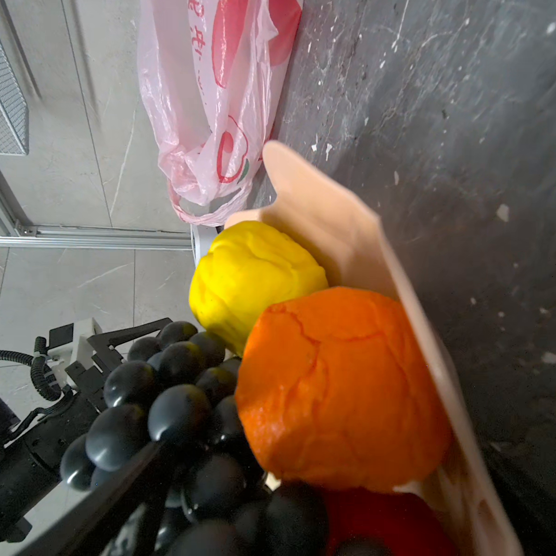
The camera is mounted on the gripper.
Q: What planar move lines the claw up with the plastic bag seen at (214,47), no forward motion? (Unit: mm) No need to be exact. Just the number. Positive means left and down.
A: (+78, -128)
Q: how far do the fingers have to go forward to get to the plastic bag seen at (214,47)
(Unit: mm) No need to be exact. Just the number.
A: 228
